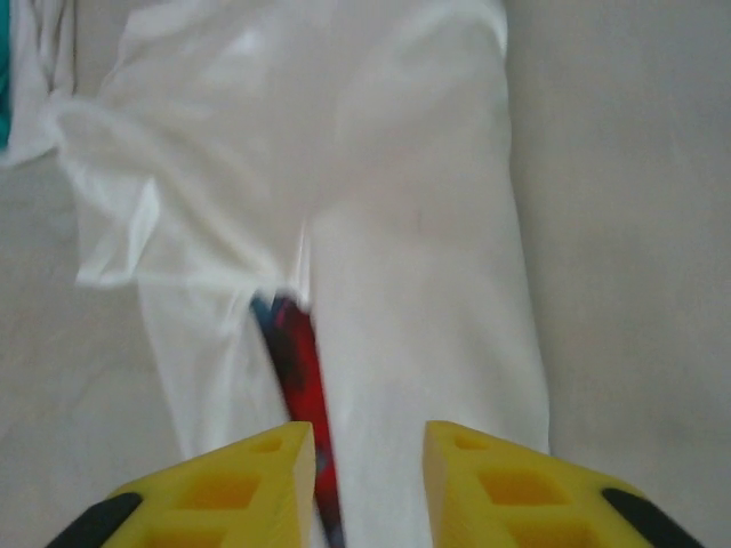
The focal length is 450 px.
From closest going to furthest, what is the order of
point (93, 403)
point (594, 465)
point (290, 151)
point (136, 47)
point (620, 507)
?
point (620, 507), point (594, 465), point (290, 151), point (136, 47), point (93, 403)

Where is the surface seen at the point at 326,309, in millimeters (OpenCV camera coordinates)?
(-16, 17, 217)

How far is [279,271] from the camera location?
22.2 cm

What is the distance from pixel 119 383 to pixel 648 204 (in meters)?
0.34

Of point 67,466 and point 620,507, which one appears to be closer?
point 620,507

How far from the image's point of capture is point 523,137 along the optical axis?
18.2 centimetres

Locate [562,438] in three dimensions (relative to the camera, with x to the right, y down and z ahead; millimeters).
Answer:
(81, 66, 179)

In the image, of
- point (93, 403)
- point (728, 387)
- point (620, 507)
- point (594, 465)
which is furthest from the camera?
point (93, 403)

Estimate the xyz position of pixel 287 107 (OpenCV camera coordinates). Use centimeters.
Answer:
(-3.9, -8.9, 23.8)

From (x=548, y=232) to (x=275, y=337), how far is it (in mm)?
149

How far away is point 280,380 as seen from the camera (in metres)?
0.25

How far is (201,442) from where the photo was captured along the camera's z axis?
28.3 cm

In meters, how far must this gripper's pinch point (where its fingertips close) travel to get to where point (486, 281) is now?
0.12

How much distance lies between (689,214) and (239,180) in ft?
0.66

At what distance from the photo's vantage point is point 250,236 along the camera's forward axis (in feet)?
0.75

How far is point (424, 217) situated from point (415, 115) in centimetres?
4.5

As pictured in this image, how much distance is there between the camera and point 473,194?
0.19m

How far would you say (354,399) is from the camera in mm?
222

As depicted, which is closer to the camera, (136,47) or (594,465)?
(594,465)

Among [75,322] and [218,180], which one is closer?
[218,180]

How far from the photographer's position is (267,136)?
0.24m

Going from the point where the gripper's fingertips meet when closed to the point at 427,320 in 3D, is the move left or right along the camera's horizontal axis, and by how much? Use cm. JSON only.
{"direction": "right", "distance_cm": 2.9}

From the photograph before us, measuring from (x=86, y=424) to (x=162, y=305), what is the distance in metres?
0.14

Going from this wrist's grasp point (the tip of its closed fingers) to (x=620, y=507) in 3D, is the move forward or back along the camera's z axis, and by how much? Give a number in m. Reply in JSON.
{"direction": "back", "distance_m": 0.034}

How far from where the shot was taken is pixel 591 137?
0.17m

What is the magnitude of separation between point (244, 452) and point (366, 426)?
154 millimetres

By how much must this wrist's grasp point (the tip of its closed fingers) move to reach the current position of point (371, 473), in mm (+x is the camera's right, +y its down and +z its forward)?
(4, 64, 130)
